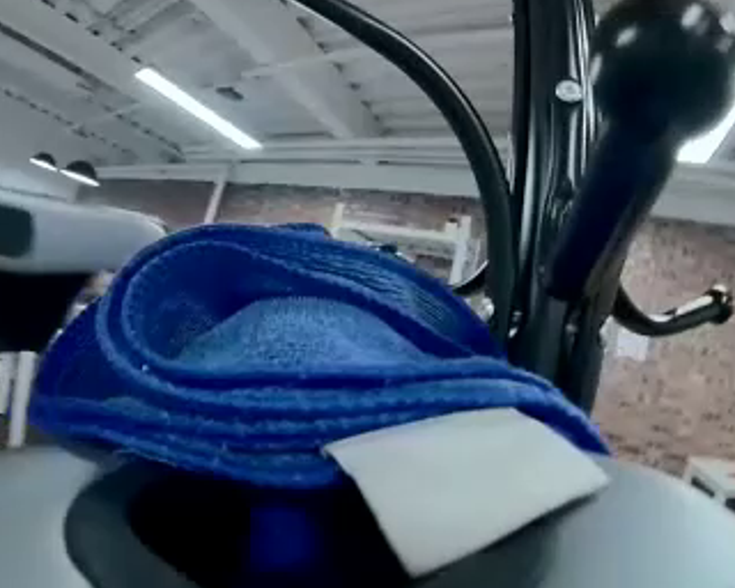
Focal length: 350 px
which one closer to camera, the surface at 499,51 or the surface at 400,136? The surface at 499,51
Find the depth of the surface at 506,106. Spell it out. Seven feet
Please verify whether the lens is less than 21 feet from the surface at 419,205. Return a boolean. True
